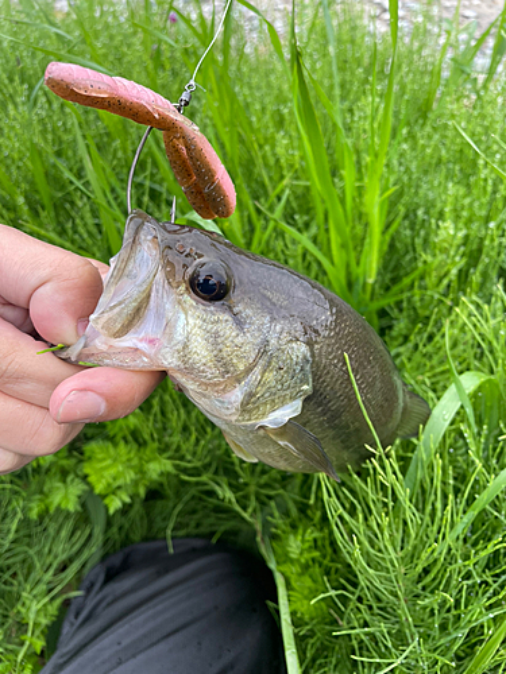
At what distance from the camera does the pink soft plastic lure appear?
~226 mm.
